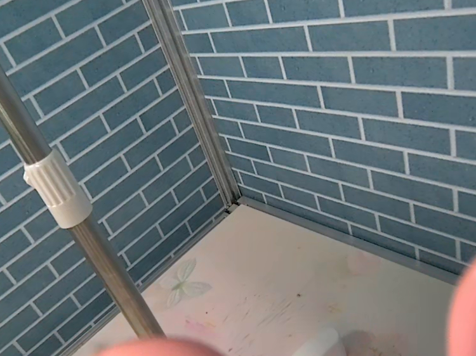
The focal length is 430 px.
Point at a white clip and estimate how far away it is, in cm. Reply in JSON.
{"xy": [49, 176], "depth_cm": 29.7}
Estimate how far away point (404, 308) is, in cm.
58.4
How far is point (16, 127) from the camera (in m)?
0.28
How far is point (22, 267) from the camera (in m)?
0.74
